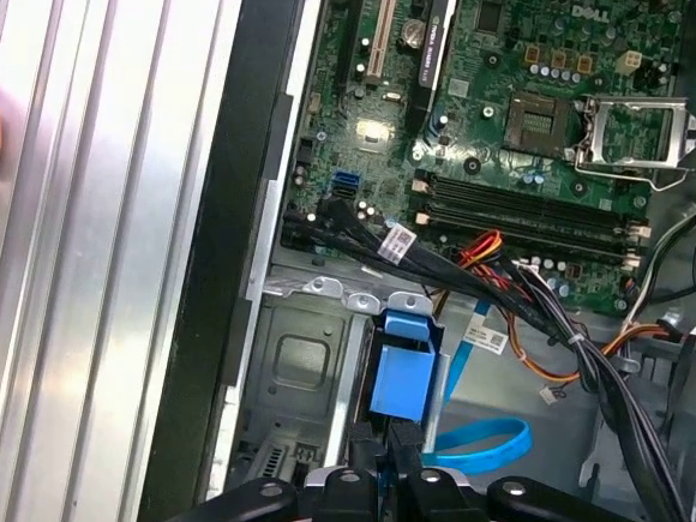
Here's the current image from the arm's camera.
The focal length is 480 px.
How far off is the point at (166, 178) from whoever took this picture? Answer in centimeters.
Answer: 34.5
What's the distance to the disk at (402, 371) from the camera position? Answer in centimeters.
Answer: 18.4
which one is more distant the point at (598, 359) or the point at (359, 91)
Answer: point at (359, 91)
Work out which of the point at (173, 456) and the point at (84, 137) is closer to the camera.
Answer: point at (173, 456)
